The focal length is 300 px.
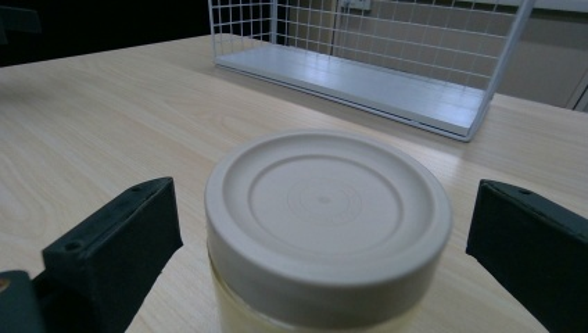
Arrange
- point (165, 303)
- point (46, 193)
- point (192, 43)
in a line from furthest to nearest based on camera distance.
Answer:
point (192, 43), point (46, 193), point (165, 303)

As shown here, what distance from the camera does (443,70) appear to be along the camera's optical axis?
1472mm

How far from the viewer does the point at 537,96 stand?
1.32m

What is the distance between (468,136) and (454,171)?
2.73 inches

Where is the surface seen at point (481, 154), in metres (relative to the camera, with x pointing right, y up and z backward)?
(0.187, 0.012, -0.297)

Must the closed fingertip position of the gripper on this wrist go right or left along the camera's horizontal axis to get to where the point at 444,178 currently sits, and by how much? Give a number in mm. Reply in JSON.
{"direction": "right", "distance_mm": 121}

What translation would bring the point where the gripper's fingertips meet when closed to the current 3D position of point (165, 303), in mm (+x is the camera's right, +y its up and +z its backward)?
(-76, -65, -45)

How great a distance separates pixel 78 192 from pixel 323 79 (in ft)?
1.09

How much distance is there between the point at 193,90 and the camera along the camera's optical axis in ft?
1.33

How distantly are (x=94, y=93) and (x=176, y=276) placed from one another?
326 millimetres

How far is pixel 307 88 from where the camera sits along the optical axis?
1.349 ft

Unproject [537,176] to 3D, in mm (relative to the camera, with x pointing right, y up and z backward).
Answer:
(217, -9, -267)

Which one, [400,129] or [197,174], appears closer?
[197,174]

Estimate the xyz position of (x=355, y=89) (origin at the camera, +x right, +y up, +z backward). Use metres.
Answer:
(0.084, 0.104, -0.409)

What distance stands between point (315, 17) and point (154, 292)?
187.2cm

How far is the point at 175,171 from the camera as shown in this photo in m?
0.25

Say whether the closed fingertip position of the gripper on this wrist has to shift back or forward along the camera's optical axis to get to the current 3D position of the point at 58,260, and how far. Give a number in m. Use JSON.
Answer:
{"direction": "back", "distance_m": 0.058}

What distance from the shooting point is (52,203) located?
21.4 centimetres

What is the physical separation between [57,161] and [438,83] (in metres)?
0.47

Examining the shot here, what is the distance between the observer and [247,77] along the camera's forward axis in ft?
1.52

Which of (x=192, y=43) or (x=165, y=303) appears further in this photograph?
(x=192, y=43)

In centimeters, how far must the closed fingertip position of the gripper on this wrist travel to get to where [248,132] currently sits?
21.3

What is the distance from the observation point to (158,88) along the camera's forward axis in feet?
1.35

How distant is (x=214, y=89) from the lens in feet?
1.35

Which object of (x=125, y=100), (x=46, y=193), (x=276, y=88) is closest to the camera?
(x=46, y=193)
